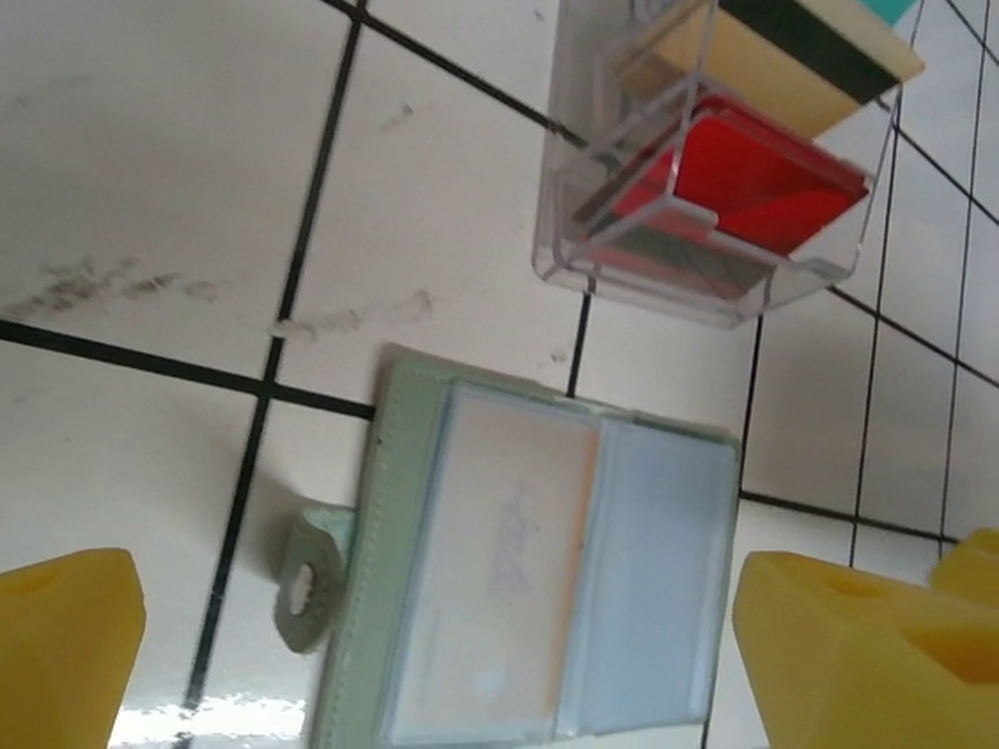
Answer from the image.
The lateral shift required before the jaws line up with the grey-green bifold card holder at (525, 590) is 2.6 centimetres right.
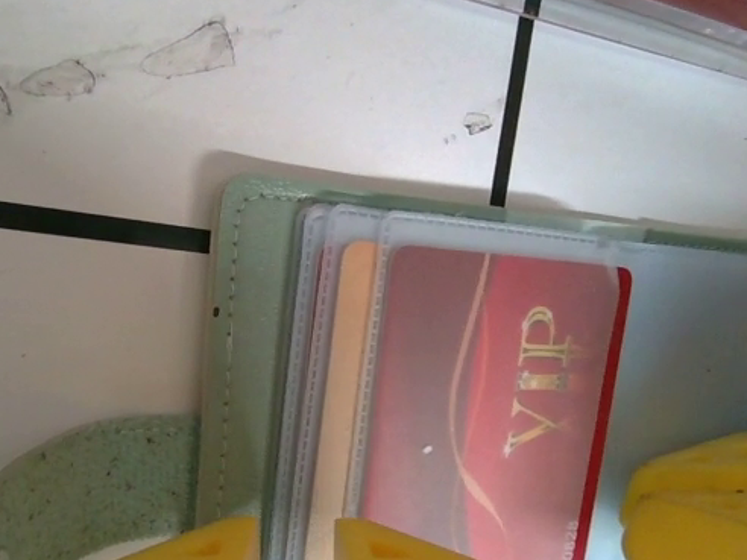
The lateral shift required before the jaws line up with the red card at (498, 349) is 4.0 centimetres right.
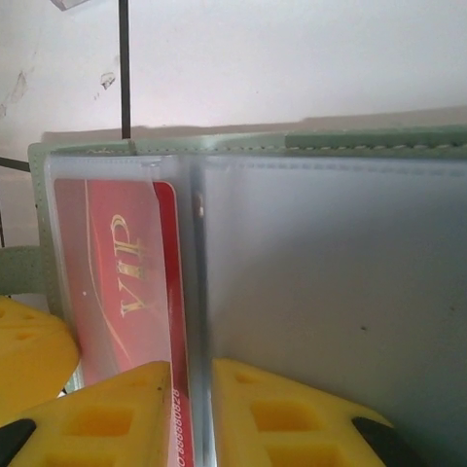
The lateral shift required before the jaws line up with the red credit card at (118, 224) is 1.9 centimetres left.
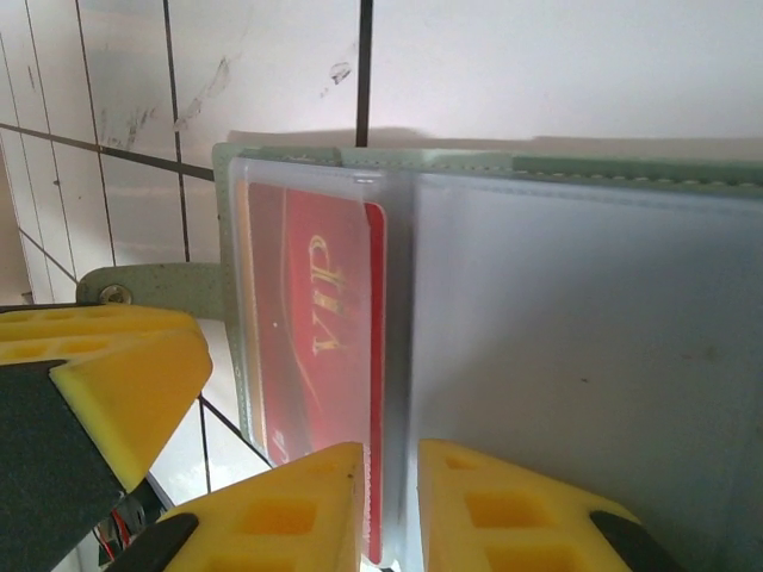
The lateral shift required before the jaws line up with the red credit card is 1.6 centimetres left.
